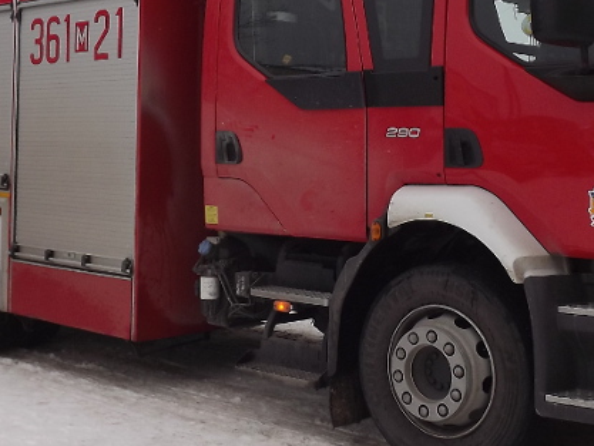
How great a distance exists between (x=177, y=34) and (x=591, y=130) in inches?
118

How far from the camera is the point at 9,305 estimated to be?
7671 millimetres

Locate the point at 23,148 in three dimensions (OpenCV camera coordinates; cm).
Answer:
(-193, -53, 750)

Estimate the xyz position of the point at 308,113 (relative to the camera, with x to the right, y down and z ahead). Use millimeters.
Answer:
(61, -583, 5526)

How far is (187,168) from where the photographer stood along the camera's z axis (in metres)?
6.65

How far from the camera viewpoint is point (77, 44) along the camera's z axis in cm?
697

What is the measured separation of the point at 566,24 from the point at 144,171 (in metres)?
3.10

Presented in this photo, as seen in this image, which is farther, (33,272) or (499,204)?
(33,272)

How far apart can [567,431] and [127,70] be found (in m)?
3.41

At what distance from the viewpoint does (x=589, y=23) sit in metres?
4.26

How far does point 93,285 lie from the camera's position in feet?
22.5

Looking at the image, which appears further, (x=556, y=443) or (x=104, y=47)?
(x=104, y=47)

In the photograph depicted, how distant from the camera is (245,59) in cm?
590

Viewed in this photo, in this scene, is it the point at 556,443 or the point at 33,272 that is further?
the point at 33,272

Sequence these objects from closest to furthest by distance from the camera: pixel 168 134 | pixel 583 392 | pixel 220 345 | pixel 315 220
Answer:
pixel 583 392 → pixel 315 220 → pixel 168 134 → pixel 220 345

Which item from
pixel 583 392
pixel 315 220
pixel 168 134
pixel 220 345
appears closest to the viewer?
pixel 583 392

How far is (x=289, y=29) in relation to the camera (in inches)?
223

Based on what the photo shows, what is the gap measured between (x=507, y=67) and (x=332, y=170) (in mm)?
1142

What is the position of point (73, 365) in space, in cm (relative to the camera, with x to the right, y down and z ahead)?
(-162, 103, 784)

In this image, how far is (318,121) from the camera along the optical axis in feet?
18.0

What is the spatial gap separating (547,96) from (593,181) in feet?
1.43

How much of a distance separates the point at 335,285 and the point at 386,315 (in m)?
0.37

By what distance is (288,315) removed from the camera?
5.87 m
